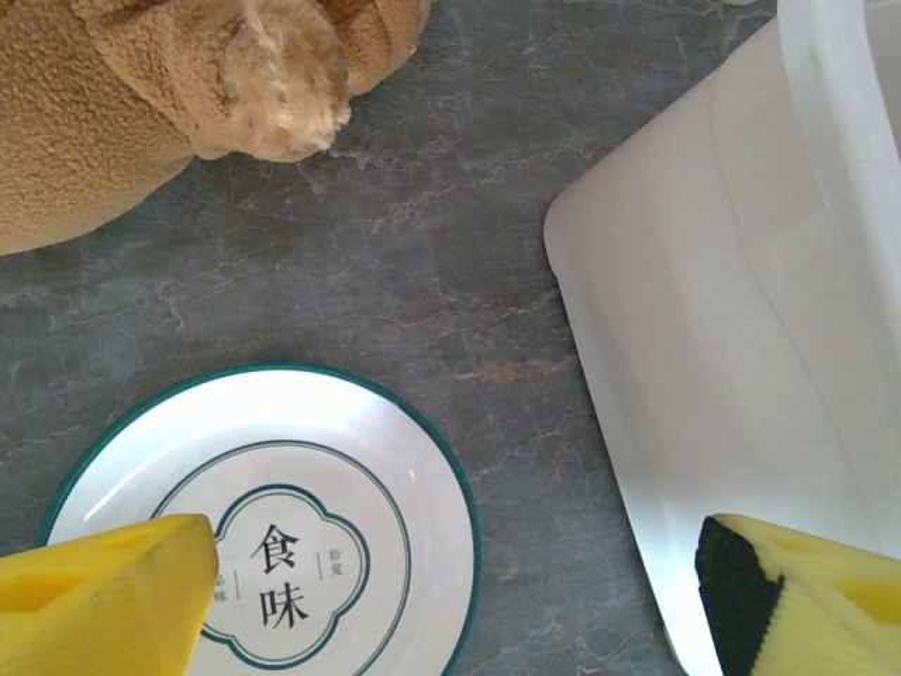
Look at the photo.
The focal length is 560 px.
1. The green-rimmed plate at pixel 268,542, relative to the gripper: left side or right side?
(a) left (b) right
(a) left
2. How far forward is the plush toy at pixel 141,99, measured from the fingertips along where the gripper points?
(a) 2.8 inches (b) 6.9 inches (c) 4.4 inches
(c) 4.4 inches
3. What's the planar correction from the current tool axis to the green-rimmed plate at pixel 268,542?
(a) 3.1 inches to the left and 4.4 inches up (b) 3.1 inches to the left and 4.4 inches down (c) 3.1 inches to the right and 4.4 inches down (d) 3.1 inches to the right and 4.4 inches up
(b) 3.1 inches to the left and 4.4 inches down
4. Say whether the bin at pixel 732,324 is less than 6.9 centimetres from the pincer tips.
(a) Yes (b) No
(b) No
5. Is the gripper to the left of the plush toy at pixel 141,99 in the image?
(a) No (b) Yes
(a) No
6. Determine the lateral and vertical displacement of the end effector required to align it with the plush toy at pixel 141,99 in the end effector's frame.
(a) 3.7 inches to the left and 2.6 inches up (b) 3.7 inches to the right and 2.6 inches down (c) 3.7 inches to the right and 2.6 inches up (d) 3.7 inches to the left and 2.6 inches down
(a) 3.7 inches to the left and 2.6 inches up
